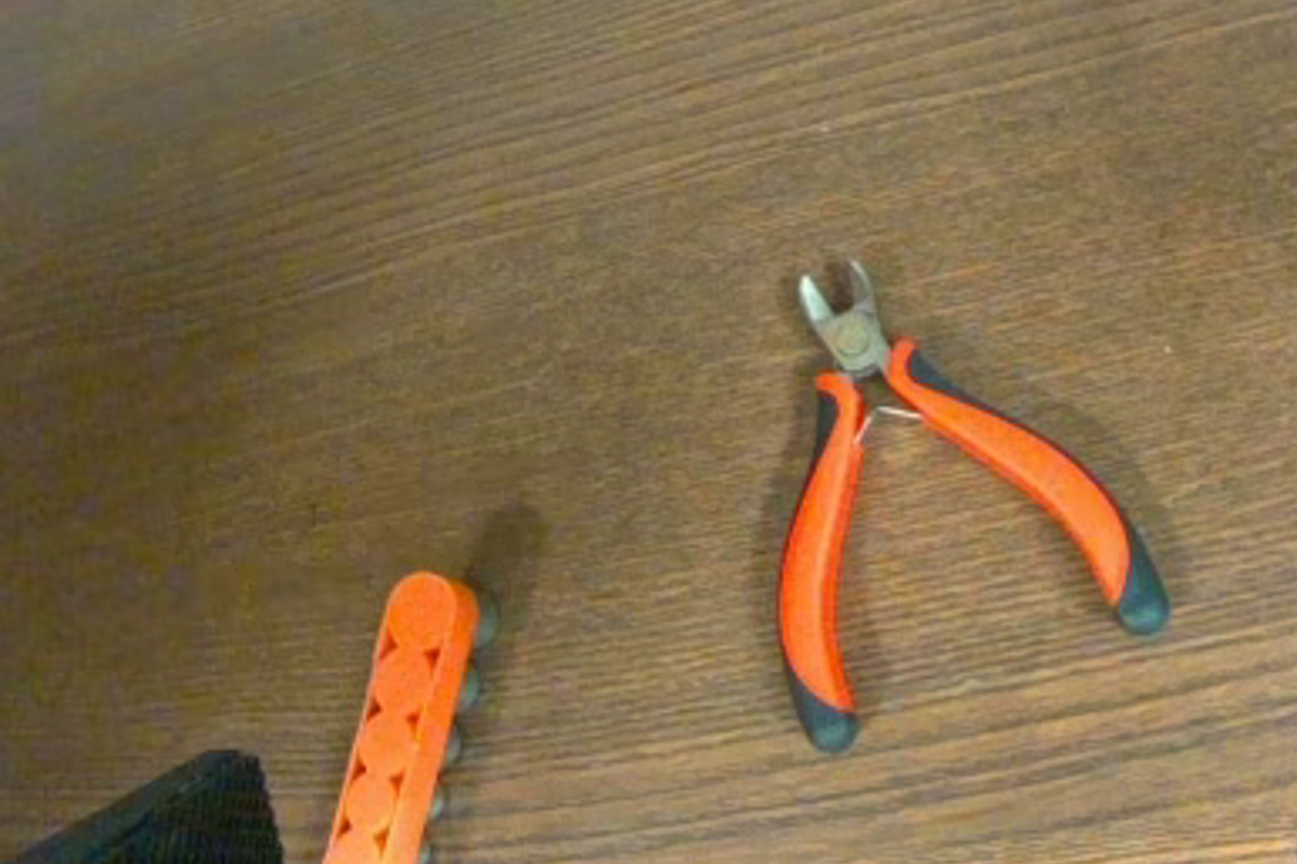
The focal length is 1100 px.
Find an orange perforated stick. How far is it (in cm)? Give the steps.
Position in the image: (435, 630)
Edge pixels: (344, 793), (432, 816)
Span in the image = √((432 − 344)² + (816 − 793)²) = 91 px
Real span ≈ 2.0 cm
Distance from the camera = focal length × real span ÷ span in the image = 1100 × 2.0 ÷ 91 = 24.2 cm
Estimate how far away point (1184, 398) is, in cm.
23.6
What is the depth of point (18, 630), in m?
0.320
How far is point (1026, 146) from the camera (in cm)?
26.4
